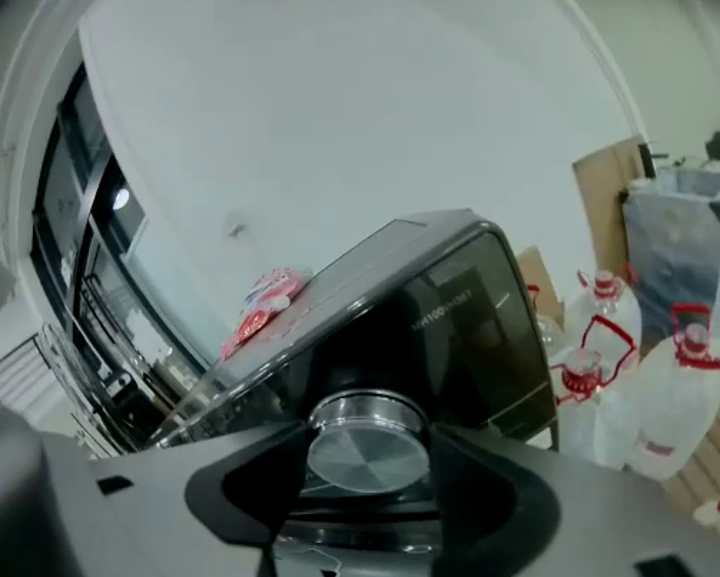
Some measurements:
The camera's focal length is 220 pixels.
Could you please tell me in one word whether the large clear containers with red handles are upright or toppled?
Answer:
Upright
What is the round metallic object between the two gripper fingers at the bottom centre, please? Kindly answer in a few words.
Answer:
A silver knob
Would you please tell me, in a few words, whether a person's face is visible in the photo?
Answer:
No, there isn't one.
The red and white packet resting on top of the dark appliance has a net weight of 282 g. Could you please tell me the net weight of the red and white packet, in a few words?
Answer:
282 g
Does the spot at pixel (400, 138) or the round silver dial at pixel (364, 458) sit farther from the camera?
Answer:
The spot at pixel (400, 138).
